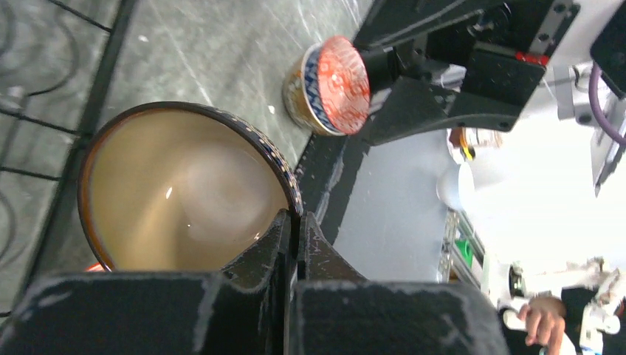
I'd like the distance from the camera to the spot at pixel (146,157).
Approximately 6.3 inches.
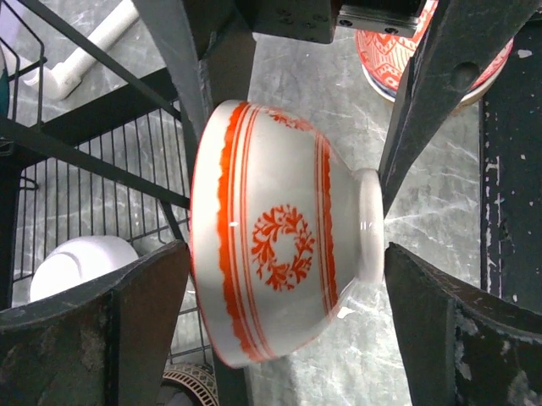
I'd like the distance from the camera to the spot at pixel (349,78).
Approximately 15.0 inches.
